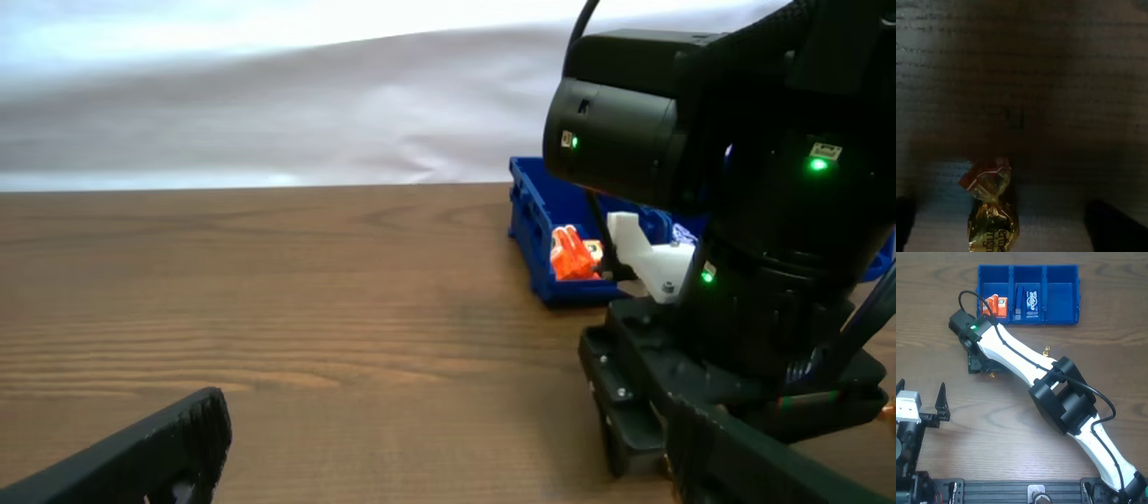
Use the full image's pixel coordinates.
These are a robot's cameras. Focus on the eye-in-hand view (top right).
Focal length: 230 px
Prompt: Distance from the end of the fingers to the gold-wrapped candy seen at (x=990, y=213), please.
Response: Around 19mm

